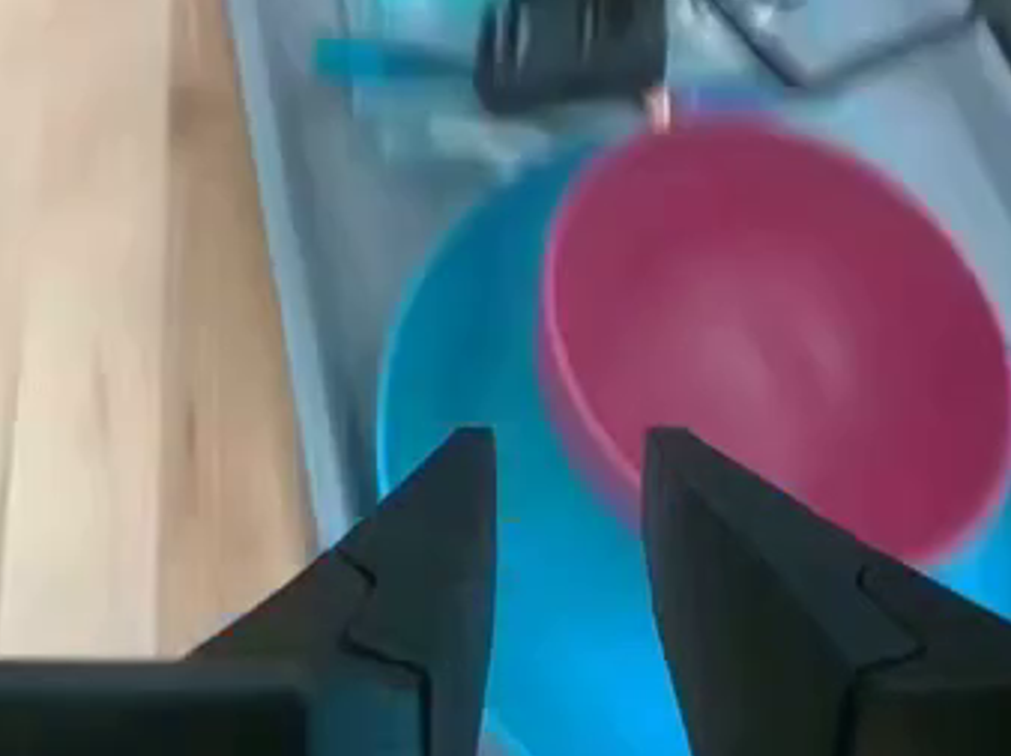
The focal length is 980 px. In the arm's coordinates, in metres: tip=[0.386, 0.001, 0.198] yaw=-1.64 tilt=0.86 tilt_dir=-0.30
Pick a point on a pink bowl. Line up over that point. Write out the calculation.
Pink bowl: pixel (767, 318)
Going straight down, the gripper lands at: (328, 667)
Error right in the picture ≈ 0.143 m
Error up in the picture ≈ 0.119 m
Picture right, in the arm's axes = (cos(yaw), sin(yaw)) = (cos(-1.64), sin(-1.64)) = (-0.069, -0.998)
Picture up, in the arm's axes = (-sin(yaw), cos(yaw)) = (0.998, -0.069)
Move = error right × picture right + error up × picture up = 0.143 × (-0.069, -0.998) + 0.119 × (0.998, -0.069) = (0.109, -0.151) m
Goal = tip + move = (0.386, 0.001) + (0.109, -0.151) = (0.495, -0.150) m
Length of the move = √(0.109² + (-0.151)²) = 0.186 m
Lined up to begin with (within 0.02 m)? 0.186 ≥ 0.02, so no
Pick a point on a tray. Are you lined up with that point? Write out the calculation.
Tray: pixel (940, 124)
Going straight down, the gripper lands at: (328, 667)
Error right in the picture ≈ 0.278 m
Error up in the picture ≈ 0.258 m
Picture right, in the arm's axes = (cos(yaw), sin(yaw)) = (cos(-1.64), sin(-1.64)) = (-0.069, -0.998)
Picture up, in the arm's axes = (-sin(yaw), cos(yaw)) = (0.998, -0.069)
Move = error right × picture right + error up × picture up = 0.278 × (-0.069, -0.998) + 0.258 × (0.998, -0.069) = (0.238, -0.295) m
Goal = tip + move = (0.386, 0.001) + (0.238, -0.295) = (0.624, -0.294) m
Length of the move = √(0.238² + (-0.295)²) = 0.379 m
Lined up (within 0.02 m)? 0.379 ≥ 0.02, so no
